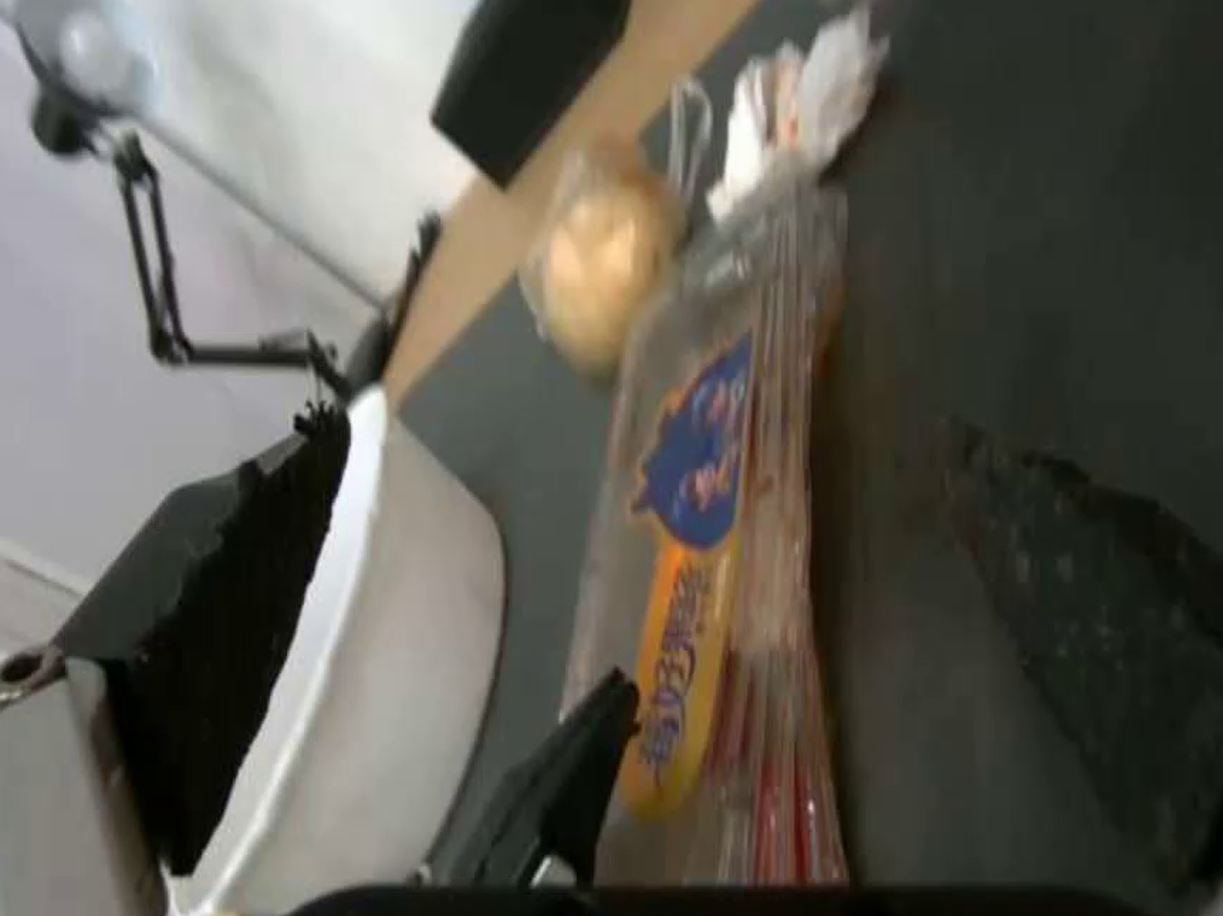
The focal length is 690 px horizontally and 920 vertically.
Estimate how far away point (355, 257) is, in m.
1.068
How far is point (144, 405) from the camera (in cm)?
105.1
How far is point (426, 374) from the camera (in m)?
0.707
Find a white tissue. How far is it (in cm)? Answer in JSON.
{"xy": [797, 102], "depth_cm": 28.8}
